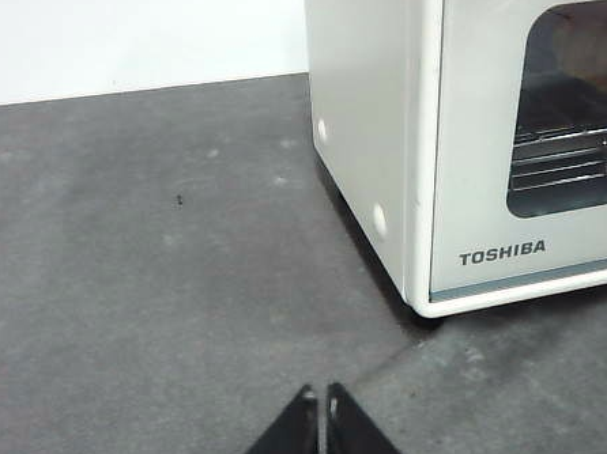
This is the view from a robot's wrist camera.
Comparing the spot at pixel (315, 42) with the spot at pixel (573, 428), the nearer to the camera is the spot at pixel (573, 428).
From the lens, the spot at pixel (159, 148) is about 54.6 cm away.
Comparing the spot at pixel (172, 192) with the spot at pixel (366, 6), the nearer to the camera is the spot at pixel (366, 6).
